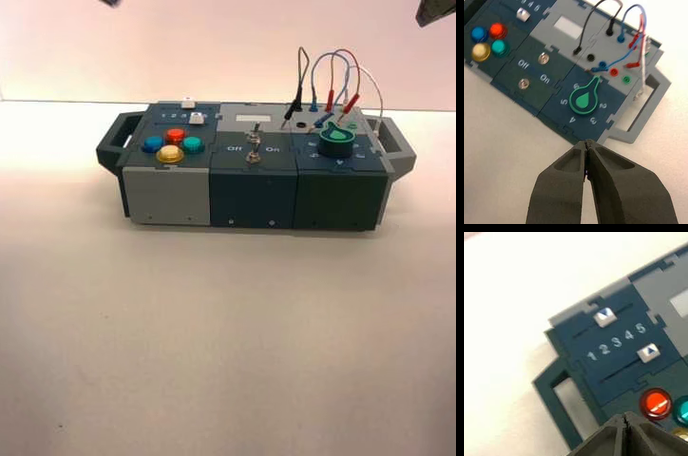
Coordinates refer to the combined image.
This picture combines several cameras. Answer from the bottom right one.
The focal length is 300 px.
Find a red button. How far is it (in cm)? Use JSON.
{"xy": [655, 404], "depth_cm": 29.3}
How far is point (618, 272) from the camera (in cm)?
41.8
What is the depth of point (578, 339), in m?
0.315
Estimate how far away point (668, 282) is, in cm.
32.9
